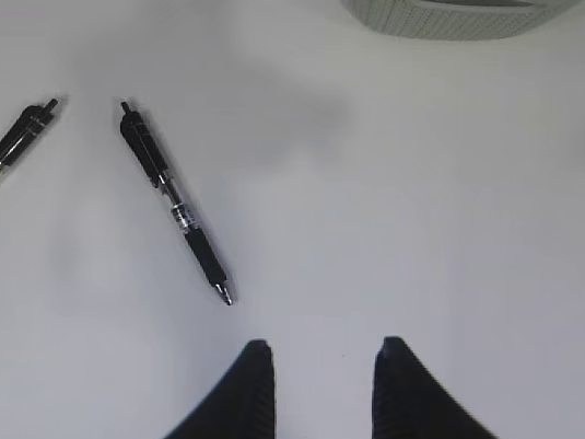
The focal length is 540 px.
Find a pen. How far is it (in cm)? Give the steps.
Position in the image: (133, 128)
Edge pixels: (124, 113), (228, 288)
Size in the image = √((228 − 124)² + (288 − 113)²) = 204 px
Physical size ≈ 12.8 cm
Distance = focal length × physical size ÷ size in the image = 540 × 12.8 ÷ 204 = 33.9 cm
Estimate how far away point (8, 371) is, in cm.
34.6
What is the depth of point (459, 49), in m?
0.362
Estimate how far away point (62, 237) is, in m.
0.349
